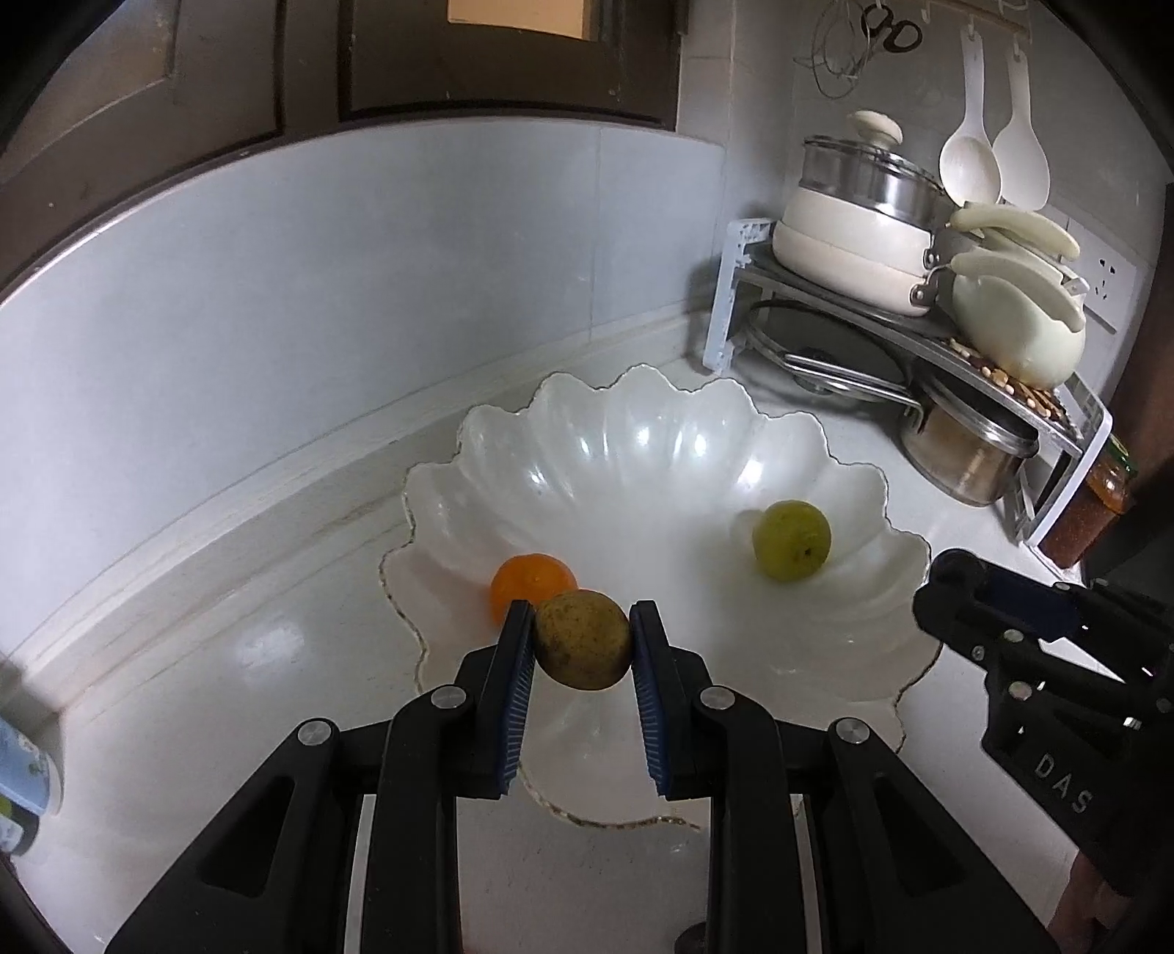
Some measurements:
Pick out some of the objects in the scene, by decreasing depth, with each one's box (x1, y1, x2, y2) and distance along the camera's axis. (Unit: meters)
- white scalloped bowl: [382, 366, 938, 826], 0.302 m
- white pot: [772, 222, 928, 316], 0.289 m
- green fruit: [752, 500, 832, 582], 0.232 m
- orange fruit: [489, 553, 578, 625], 0.212 m

